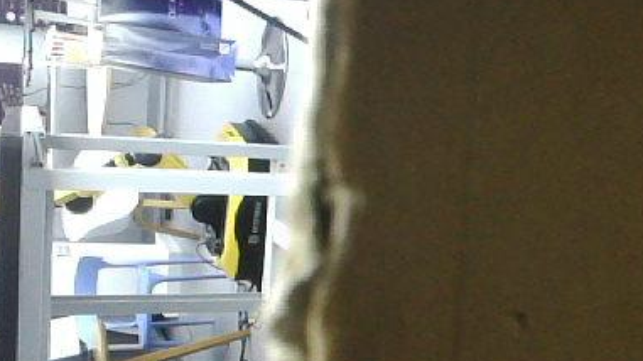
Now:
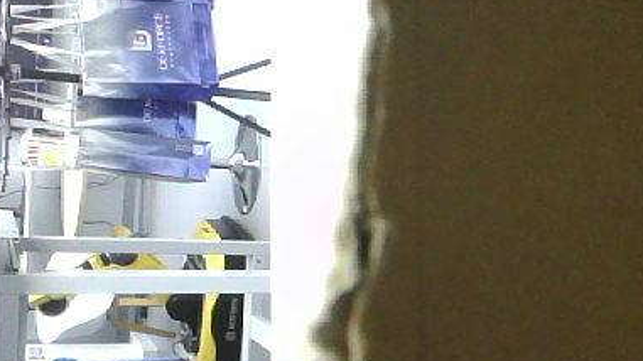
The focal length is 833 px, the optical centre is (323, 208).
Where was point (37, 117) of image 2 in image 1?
[61, 10]
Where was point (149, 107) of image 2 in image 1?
[174, 2]
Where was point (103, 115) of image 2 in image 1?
[128, 10]
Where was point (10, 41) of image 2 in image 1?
out of view
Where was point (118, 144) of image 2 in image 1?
[143, 40]
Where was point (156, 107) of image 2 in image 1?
[181, 2]
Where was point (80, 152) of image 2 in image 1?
[104, 48]
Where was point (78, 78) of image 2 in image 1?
out of view
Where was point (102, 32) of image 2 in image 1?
out of view
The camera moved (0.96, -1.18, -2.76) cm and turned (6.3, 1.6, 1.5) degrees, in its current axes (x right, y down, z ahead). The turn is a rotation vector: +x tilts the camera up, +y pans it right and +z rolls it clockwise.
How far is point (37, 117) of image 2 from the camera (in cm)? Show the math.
In image 1: (61, 10)
Lens distortion: small
Corrected for the turn = (61, 10) rotated by (-6.3, -1.6, -1.5) degrees = (37, 110)
Shift in y = 110 - 117 = -7 px, too small to triangulate
Depth by eye ≈ 280.4 cm
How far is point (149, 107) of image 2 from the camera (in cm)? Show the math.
In image 1: (174, 2)
Lens distortion: small
Corrected for the turn = (174, 2) rotated by (-6.3, -1.6, -1.5) degrees = (149, 100)
Shift in y = 100 - 107 = -7 px, too small to triangulate
Depth by eye ≈ 262.2 cm
